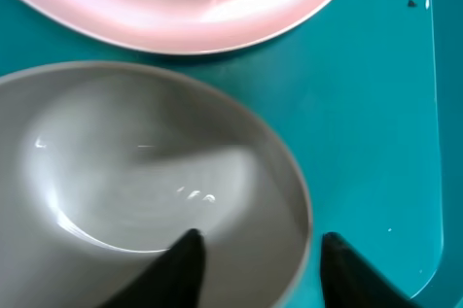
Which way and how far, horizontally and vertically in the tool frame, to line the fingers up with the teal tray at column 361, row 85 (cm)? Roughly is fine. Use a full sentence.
The alignment correction needed for the teal tray at column 361, row 85 in gripper coordinates is 5cm to the right and 2cm up.
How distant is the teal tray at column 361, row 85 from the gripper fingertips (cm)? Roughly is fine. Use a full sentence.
Right now, the teal tray is 11cm from the gripper tips.
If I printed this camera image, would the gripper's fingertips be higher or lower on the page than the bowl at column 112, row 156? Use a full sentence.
In the camera image, the gripper's fingertips appear lower than the bowl at column 112, row 156.
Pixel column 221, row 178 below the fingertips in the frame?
No.
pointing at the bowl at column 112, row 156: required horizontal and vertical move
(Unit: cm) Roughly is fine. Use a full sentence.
To center the bowl at column 112, row 156 on the tool axis, the gripper moves 7cm to the left and 0cm up.
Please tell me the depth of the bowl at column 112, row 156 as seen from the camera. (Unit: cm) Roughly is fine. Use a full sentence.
The distance between the lens and the bowl at column 112, row 156 is 14cm.
